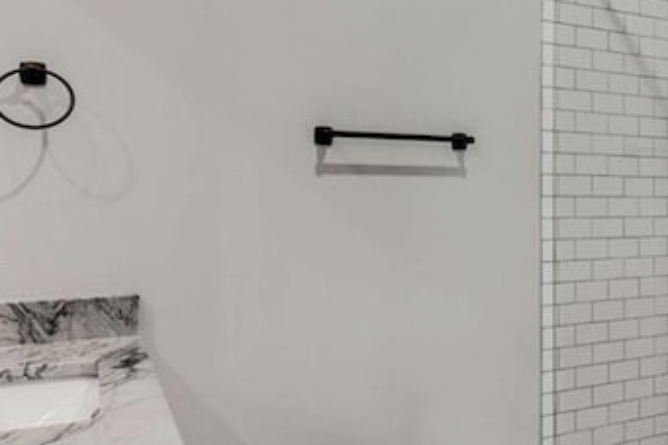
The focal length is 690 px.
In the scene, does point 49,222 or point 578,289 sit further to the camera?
point 578,289

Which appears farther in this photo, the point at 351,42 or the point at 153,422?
the point at 351,42

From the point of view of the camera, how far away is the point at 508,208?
2.21 metres

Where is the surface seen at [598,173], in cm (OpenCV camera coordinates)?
(92, -17, 229)

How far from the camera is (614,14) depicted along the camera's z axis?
2.30m

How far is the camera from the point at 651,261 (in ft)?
7.68

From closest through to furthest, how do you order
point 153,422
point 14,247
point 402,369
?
1. point 153,422
2. point 14,247
3. point 402,369

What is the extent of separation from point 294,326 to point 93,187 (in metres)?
0.65

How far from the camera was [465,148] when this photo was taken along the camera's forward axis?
7.00ft

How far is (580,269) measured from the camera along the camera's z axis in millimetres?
2305

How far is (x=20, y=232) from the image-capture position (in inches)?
69.7

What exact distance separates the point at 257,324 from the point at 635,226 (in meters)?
1.34

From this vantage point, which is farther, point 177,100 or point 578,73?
point 578,73

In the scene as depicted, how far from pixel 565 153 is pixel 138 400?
62.4 inches

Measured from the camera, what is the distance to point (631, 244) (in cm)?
232

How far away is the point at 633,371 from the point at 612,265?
38 centimetres

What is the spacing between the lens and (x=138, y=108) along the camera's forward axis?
184 cm

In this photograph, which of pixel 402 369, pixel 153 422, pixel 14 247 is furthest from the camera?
pixel 402 369

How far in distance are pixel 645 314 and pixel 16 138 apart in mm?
2020

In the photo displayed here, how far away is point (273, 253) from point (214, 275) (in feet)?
0.54

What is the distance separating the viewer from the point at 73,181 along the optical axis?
1.80 meters

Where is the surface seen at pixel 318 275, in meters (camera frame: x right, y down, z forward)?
(-0.04, 0.15, 2.02)

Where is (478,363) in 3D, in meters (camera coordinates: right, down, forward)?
(0.47, 0.45, 2.21)
